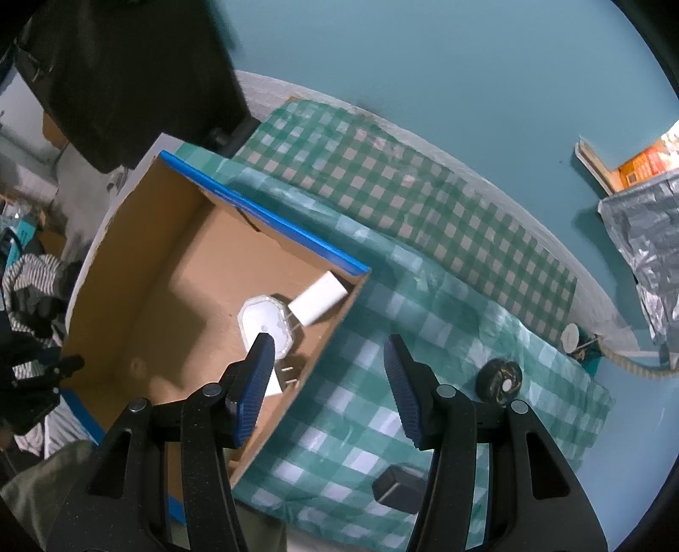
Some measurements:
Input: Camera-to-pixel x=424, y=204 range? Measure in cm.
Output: 63.7 cm
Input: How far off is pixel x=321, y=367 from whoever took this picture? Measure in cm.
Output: 27.2 cm
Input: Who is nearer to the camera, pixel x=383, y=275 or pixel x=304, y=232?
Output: pixel x=304, y=232
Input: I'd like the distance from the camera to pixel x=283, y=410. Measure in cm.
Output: 16.2 cm
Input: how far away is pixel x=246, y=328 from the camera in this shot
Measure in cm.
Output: 25.7 cm
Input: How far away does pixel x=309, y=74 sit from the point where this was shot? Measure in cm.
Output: 60.6 cm
